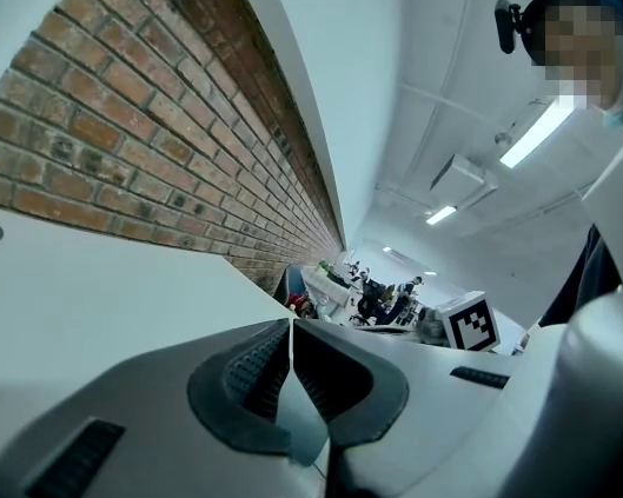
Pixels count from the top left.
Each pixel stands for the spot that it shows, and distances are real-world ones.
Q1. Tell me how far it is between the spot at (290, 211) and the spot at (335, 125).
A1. 56.7 centimeters

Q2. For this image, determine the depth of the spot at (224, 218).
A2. 62.7 centimeters

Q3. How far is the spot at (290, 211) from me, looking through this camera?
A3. 110.3 centimeters

